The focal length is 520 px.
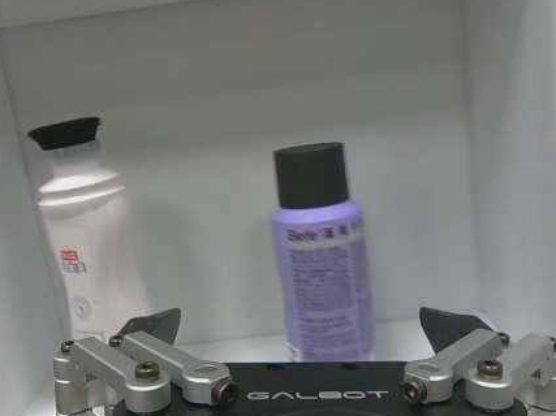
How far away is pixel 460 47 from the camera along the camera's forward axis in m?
0.289

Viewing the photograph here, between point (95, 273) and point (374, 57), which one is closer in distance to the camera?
point (95, 273)

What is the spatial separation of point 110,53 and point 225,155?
0.290 ft

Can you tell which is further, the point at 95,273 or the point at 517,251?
the point at 517,251

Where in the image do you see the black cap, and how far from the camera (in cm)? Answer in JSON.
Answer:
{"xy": [310, 177], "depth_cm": 23.2}

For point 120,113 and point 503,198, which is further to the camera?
point 120,113

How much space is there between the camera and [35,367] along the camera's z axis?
277mm

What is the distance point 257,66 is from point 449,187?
0.134 metres

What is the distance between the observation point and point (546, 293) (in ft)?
0.744

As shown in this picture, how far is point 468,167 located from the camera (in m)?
0.303

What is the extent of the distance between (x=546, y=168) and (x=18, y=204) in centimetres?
26.6

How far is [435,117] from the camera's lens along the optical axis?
11.73 inches

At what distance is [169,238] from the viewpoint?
31.5cm

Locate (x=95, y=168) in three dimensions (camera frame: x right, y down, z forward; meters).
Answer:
(-0.084, -0.018, 0.234)

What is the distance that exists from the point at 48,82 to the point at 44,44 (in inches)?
0.84

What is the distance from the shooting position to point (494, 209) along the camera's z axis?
28.3 centimetres

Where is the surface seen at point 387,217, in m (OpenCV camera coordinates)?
(0.066, 0.006, 0.310)

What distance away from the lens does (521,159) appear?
23.9 centimetres
